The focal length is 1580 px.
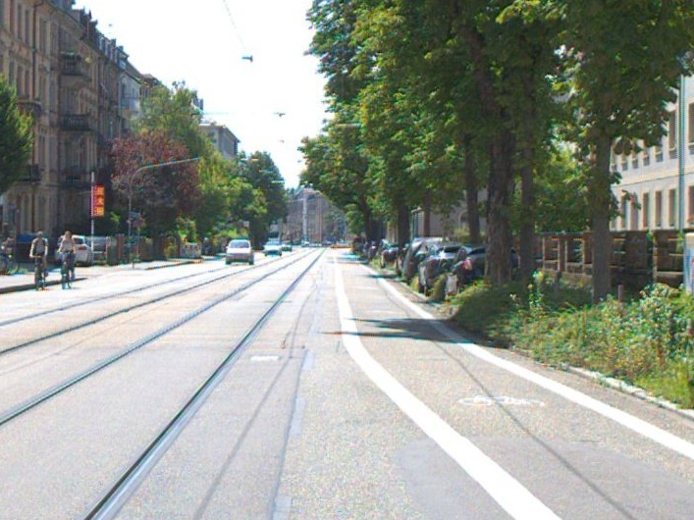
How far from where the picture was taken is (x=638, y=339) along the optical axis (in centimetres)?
1757

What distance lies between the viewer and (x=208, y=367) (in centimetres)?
1828

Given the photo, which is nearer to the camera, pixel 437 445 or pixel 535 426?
pixel 437 445

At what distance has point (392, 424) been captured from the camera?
12883 millimetres

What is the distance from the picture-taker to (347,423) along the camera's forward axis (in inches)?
509

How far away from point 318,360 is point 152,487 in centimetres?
976

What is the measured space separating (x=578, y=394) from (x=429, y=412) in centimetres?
234

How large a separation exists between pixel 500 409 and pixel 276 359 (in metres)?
5.60

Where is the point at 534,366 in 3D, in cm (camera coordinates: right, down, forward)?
(213, 117, 1854)

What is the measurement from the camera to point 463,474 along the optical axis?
10.1 metres

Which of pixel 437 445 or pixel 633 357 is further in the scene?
pixel 633 357

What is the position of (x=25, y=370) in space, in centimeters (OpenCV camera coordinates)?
(-357, 118, 1737)

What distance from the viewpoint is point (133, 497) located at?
915cm

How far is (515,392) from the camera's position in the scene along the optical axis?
50.9ft

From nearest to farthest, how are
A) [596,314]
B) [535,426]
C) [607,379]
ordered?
1. [535,426]
2. [607,379]
3. [596,314]

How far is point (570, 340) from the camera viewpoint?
66.5 ft

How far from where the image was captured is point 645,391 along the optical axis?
632 inches

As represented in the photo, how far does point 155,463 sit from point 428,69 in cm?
3442

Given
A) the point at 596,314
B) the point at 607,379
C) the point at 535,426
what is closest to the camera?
the point at 535,426

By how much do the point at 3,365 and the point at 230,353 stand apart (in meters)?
3.39

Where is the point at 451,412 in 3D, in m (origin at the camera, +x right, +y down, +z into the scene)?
(0.87, 1.24, 13.65)

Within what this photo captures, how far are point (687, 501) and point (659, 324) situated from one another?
8735 mm
